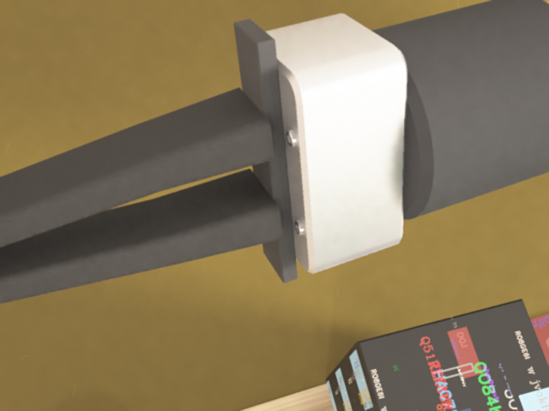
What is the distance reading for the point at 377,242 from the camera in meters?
0.230

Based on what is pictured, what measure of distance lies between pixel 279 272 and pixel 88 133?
0.753 ft

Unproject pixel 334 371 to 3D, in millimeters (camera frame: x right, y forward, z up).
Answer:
(29, 328, -82)

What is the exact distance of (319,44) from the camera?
0.669 feet

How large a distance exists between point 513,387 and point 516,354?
12mm

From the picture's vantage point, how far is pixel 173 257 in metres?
0.211

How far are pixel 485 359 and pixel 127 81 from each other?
0.964 ft

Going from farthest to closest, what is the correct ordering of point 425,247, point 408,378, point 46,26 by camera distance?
point 46,26, point 425,247, point 408,378

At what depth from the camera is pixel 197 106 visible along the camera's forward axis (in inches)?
8.35

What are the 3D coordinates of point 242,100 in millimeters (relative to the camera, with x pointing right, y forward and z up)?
(-10, 210, 33)

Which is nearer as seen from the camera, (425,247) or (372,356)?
(372,356)

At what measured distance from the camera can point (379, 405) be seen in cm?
23.9

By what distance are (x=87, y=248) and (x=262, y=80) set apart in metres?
0.074

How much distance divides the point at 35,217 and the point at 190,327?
20.8cm

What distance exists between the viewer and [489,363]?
245 mm

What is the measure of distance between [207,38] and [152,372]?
222mm

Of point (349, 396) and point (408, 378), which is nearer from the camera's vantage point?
point (408, 378)

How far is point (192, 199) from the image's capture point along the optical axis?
0.224 m

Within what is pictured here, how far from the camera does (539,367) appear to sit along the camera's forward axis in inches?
9.63

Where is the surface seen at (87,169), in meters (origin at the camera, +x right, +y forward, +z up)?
(-0.054, 0.194, 0.010)

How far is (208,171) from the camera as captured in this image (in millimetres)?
199

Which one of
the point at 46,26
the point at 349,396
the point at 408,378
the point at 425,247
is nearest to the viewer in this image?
the point at 408,378
